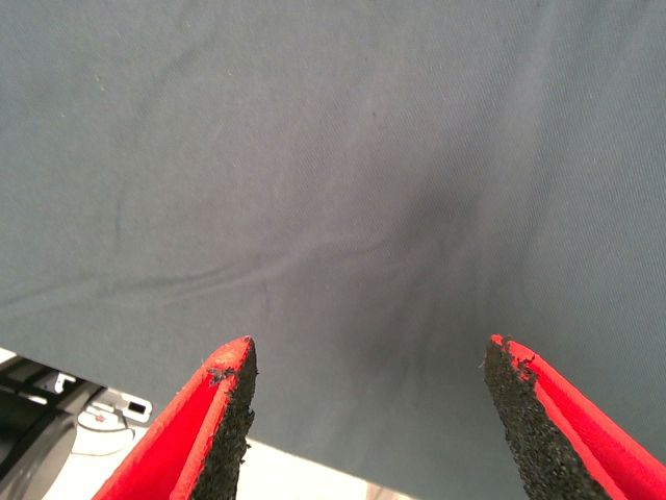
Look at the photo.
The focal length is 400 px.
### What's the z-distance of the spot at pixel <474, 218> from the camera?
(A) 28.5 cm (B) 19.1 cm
(B)

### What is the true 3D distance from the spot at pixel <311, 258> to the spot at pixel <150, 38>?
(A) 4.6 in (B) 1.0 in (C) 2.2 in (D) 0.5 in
(A)

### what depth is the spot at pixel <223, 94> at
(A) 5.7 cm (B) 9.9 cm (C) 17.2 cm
(C)

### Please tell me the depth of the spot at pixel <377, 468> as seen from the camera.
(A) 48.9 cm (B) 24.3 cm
(B)

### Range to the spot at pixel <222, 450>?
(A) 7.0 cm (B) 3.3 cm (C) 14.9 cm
(A)

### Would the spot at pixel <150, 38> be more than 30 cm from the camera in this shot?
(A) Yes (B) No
(B)

